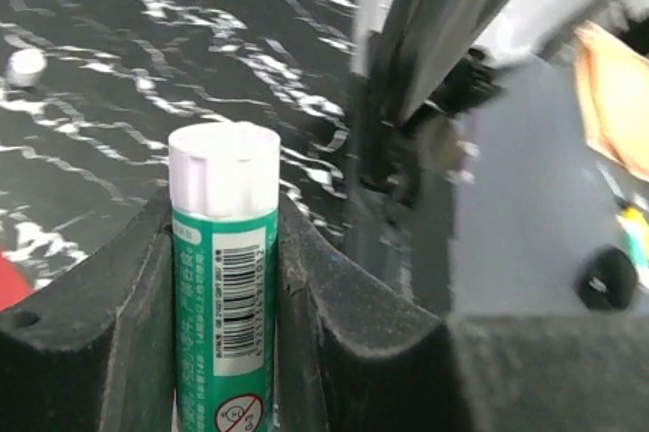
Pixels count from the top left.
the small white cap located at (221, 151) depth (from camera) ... 4.2 inches.
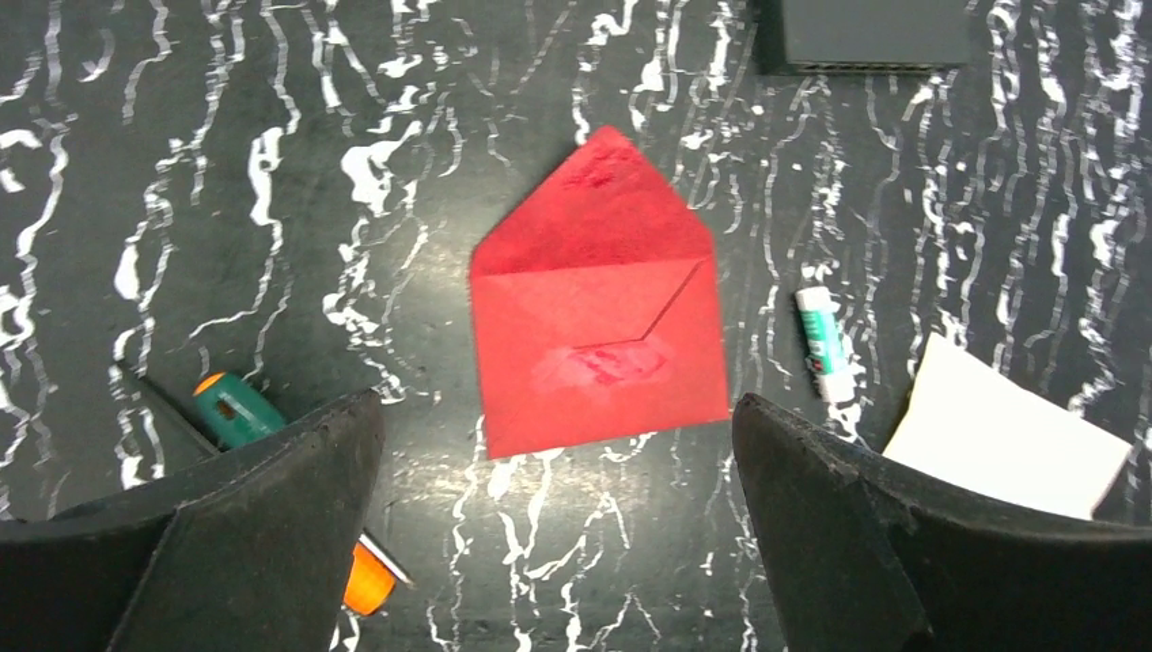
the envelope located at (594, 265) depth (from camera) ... 14.4 inches.
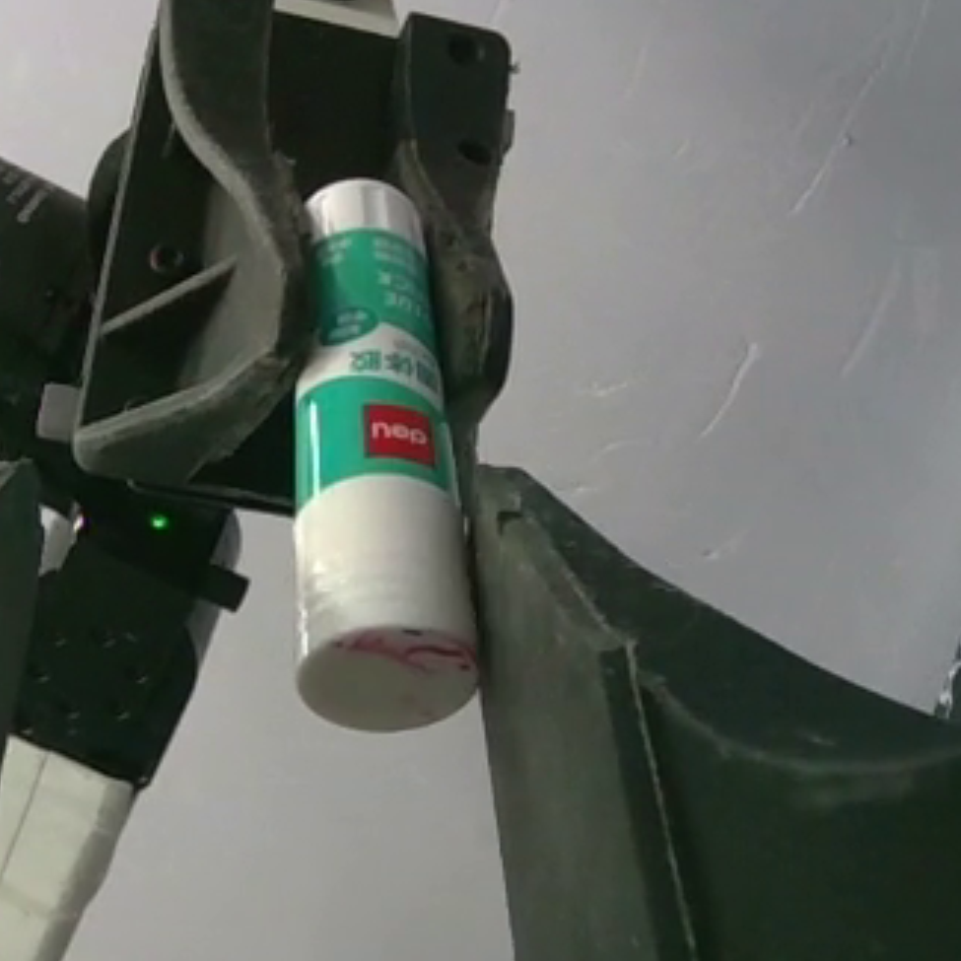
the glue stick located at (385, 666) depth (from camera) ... 5.2 inches.
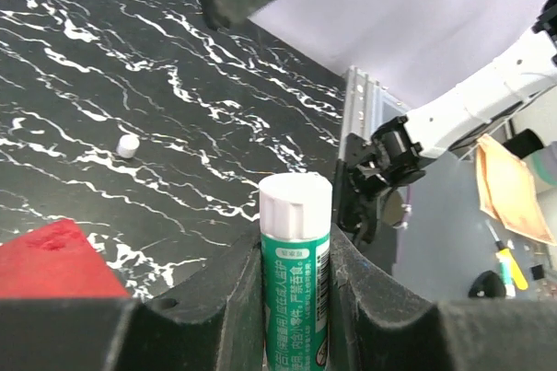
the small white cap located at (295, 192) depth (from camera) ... 4.0 inches.
